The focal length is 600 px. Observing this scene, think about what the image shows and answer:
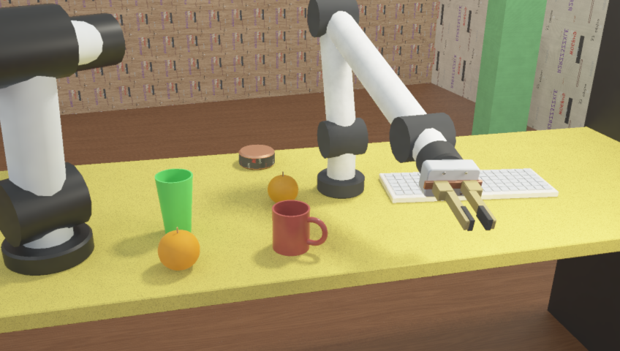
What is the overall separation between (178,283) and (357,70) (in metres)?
0.495

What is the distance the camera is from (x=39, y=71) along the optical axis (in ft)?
2.809

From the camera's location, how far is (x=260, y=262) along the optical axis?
39.88 inches

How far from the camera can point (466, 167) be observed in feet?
2.900

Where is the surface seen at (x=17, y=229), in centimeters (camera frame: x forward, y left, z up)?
(93.0, 45.3, -8.4)

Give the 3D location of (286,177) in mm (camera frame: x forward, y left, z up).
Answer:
(1208, 46, -4)

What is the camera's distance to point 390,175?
4.360ft

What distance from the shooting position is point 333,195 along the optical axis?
124.7 centimetres

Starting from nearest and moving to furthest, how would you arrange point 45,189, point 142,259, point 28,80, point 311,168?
point 28,80 → point 45,189 → point 142,259 → point 311,168

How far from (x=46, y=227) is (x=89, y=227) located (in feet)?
0.324

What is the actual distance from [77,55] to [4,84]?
0.110 m

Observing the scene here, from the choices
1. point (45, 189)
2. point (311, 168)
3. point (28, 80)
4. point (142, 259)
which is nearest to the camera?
point (28, 80)

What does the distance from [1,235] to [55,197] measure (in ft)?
0.708

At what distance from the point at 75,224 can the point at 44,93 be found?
241 millimetres

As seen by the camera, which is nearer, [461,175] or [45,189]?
[461,175]

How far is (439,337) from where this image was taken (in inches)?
72.55

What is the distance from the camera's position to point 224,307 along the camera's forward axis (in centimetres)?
197.2

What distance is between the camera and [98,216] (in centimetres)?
116.5

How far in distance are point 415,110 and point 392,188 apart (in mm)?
286

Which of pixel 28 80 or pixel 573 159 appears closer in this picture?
pixel 28 80

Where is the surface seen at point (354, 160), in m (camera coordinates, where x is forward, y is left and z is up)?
(1.253, -0.092, 0.031)

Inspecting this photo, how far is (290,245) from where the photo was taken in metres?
1.026

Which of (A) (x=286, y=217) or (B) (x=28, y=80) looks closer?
(B) (x=28, y=80)
